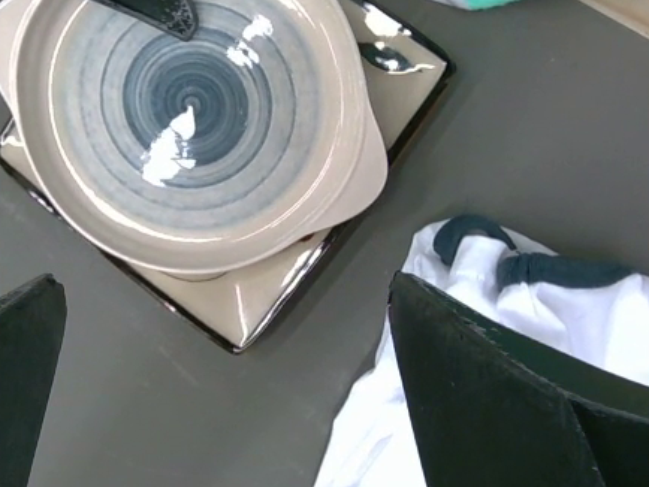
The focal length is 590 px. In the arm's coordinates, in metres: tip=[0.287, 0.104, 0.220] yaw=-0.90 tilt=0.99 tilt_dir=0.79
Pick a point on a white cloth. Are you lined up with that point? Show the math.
White cloth: at (637, 329)
Spot straight below the gripper: (290, 277)
Offset right in the image: about 0.171 m
Offset up in the image: about -0.023 m
Image right, in the arm's axes = (cos(yaw), sin(yaw)) = (cos(-0.90), sin(-0.90)) = (0.622, -0.783)
Image up, in the arm's axes = (-sin(yaw), cos(yaw)) = (0.783, 0.622)
Move = offset right * image right + offset up * image up = 0.171 * (0.622, -0.783) + (-0.023) * (0.783, 0.622) = (0.088, -0.148) m
New position = tip + move = (0.287, 0.104) + (0.088, -0.148) = (0.375, -0.044) m
Length of the move = sqrt(0.088^2 + (-0.148)^2) = 0.172 m
Lined up (within 0.02 m)? 0.172 >= 0.02, so no
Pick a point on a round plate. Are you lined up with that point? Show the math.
Round plate: at (196, 154)
Spot straight below the gripper: (290, 277)
Offset right in the image: about -0.050 m
Offset up in the image: about 0.068 m
Image right, in the arm's axes = (cos(yaw), sin(yaw)) = (cos(-0.90), sin(-0.90)) = (0.622, -0.783)
Image up, in the arm's axes = (-sin(yaw), cos(yaw)) = (0.783, 0.622)
Move = offset right * image right + offset up * image up = -0.050 * (0.622, -0.783) + 0.068 * (0.783, 0.622) = (0.022, 0.081) m
New position = tip + move = (0.287, 0.104) + (0.022, 0.081) = (0.309, 0.185) m
Length of the move = sqrt(0.022^2 + 0.081^2) = 0.084 m
Lined up (within 0.02 m)? 0.084 >= 0.02, so no
